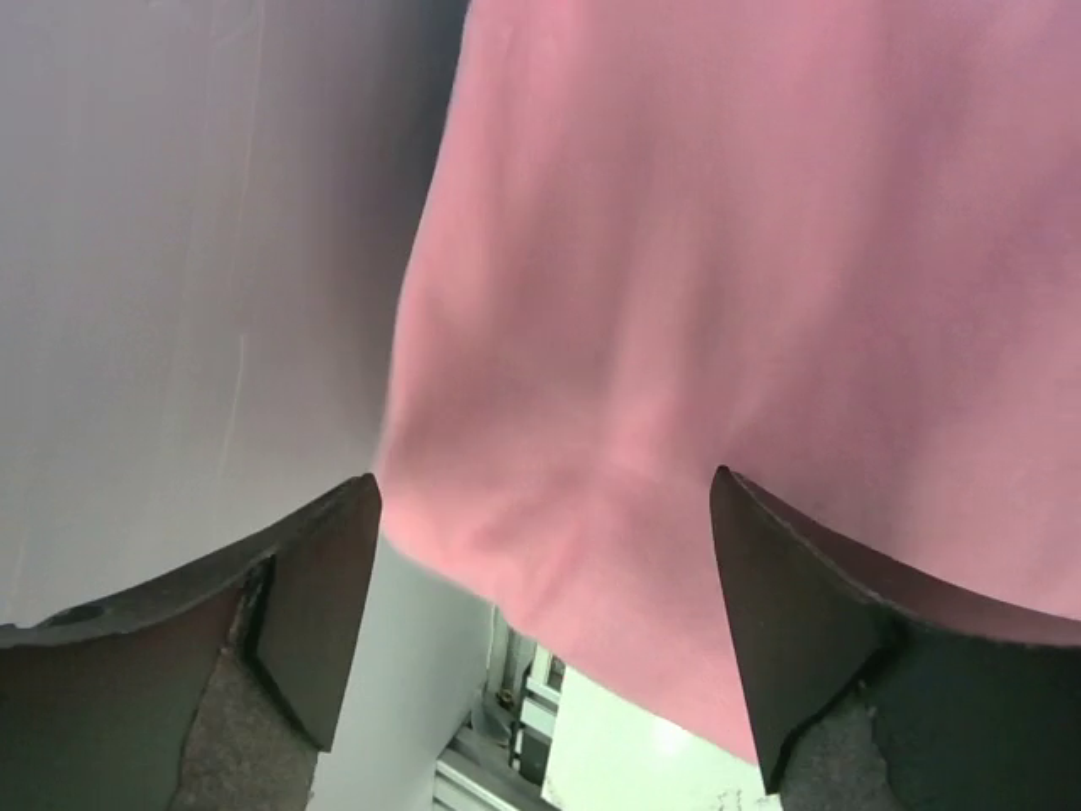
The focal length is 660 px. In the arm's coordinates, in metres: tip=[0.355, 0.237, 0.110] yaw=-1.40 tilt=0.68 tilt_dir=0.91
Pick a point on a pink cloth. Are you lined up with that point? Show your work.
Pink cloth: at (760, 237)
Where the gripper would land if lowered straight down: (579, 457)
Gap right in the image ≈ 0.035 m
Gap up in the image ≈ 0.055 m
Image right, in the arm's axes = (cos(yaw), sin(yaw)) = (cos(-1.40), sin(-1.40)) = (0.170, -0.985)
Image up, in the arm's axes = (-sin(yaw), cos(yaw)) = (0.985, 0.170)
Move = gap right × image right + gap up × image up = 0.035 × (0.170, -0.985) + 0.055 × (0.985, 0.170) = (0.060, -0.025) m
New position = tip + move = (0.355, 0.237) + (0.060, -0.025) = (0.415, 0.212) m
Distance to move = √(0.060² + (-0.025)²) = 0.065 m
Lined up (within 0.02 m)? 0.065 ≥ 0.02, so no
